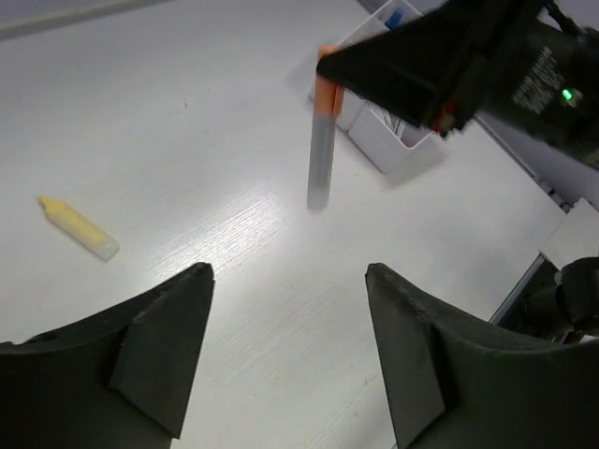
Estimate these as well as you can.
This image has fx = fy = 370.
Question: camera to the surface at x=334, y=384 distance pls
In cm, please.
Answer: Estimated at 41.6 cm.

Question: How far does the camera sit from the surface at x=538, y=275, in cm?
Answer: Around 57.1 cm.

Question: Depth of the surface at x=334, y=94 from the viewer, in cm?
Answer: Depth: 25.0 cm.

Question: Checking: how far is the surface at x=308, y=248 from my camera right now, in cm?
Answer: Approximately 47.7 cm.

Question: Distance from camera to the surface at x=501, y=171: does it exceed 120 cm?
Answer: No

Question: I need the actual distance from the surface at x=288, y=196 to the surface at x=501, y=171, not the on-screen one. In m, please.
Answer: About 0.411 m apart.

